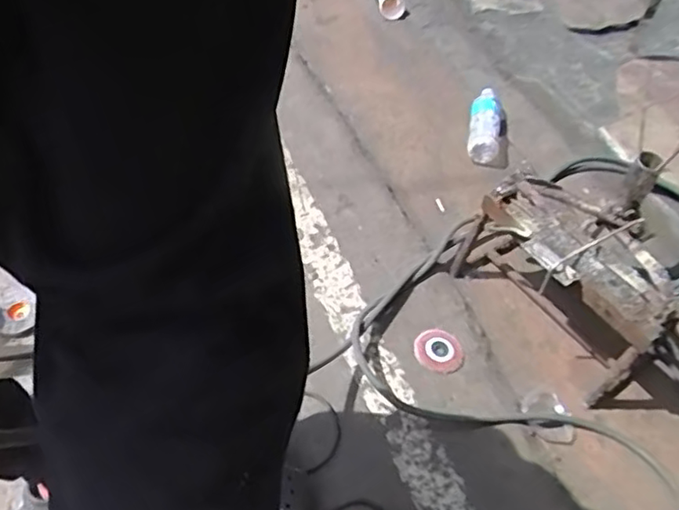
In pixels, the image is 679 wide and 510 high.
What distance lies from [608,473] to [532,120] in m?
0.828

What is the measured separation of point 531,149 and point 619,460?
0.727 metres

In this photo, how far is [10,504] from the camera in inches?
38.74

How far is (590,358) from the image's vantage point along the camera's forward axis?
1250 millimetres

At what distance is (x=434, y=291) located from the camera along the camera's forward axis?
1321 mm

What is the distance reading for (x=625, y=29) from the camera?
59.62 inches

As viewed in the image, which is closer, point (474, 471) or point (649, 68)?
point (474, 471)

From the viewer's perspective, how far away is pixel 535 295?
133.0cm

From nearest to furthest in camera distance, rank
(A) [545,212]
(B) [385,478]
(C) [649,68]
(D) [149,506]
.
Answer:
(D) [149,506] → (B) [385,478] → (A) [545,212] → (C) [649,68]

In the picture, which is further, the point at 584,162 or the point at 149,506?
the point at 584,162

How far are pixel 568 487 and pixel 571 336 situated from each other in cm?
31.4

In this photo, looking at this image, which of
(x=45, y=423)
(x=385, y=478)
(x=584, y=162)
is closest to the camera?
(x=45, y=423)

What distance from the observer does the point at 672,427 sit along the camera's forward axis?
1134 mm

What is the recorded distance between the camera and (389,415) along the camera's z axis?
1.109 meters

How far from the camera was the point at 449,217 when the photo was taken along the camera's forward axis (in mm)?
1441

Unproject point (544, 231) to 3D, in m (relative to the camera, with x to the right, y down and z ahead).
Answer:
(0.374, -0.044, 1.134)

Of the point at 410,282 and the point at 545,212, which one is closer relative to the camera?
the point at 545,212

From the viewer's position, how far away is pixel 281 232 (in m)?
0.294

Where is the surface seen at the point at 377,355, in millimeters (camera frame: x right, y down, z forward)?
(73, 193, 1192)

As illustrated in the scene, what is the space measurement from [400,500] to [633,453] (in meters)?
0.435

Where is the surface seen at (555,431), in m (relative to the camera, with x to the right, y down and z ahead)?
(0.400, 0.328, 1.152)

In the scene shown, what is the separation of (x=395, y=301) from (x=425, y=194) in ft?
1.129

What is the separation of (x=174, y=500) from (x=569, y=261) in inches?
38.56
